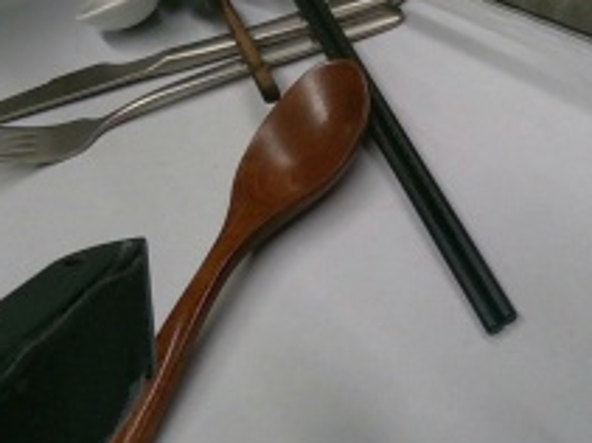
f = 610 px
In camera coordinates, point 194,214 has a depth of 207mm.
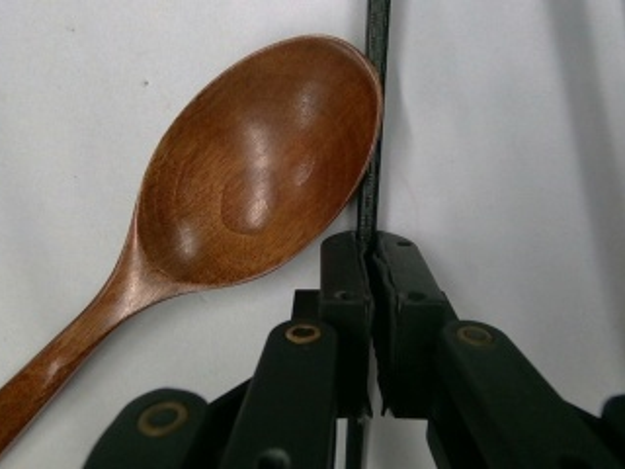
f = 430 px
In camera coordinates, point 360,323 has a depth of 73mm.
